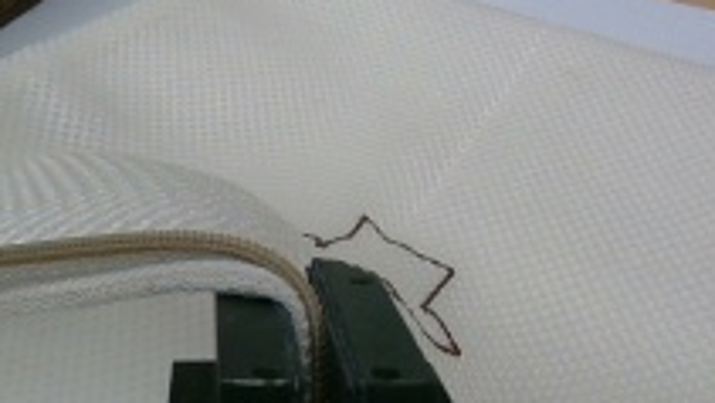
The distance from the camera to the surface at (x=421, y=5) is 0.345 meters.
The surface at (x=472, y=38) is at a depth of 0.326 meters.
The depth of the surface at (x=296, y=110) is 0.282 meters.
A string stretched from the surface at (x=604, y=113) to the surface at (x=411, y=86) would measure 0.070 meters.
